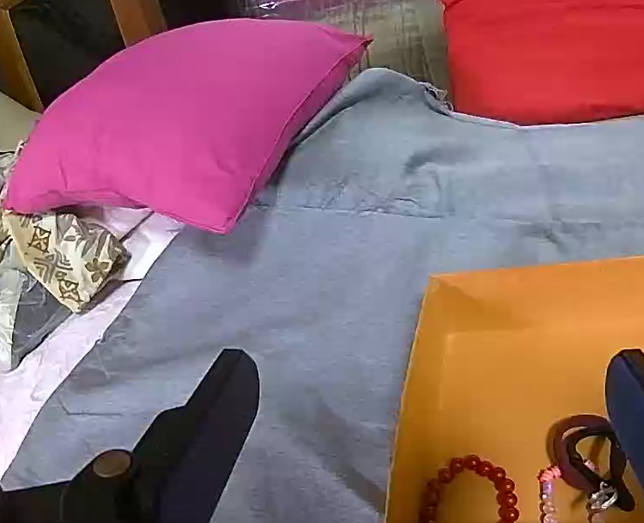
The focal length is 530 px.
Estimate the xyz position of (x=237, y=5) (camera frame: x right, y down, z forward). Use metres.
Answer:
(-0.182, -0.484, 0.928)

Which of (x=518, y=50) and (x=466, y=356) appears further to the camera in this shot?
(x=518, y=50)

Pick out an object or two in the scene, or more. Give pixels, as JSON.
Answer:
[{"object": "dark hair tie", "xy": [588, 452]}]

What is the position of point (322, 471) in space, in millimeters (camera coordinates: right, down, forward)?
(-4, 140, 333)

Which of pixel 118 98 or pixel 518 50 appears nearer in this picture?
pixel 118 98

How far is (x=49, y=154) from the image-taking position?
54.1cm

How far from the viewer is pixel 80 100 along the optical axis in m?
0.548

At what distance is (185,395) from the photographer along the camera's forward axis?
42.1 cm

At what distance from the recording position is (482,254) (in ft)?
1.489

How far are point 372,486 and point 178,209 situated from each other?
27.8 cm

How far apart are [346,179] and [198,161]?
0.557 ft

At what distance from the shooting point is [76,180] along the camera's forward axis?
20.45 inches

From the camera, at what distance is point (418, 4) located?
85.9 cm

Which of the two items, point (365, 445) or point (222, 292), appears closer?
point (365, 445)

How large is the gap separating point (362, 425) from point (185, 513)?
11.14 inches

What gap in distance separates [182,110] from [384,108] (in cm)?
24.7

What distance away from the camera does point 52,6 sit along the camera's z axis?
0.815 meters

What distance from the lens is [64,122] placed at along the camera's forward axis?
0.540 m
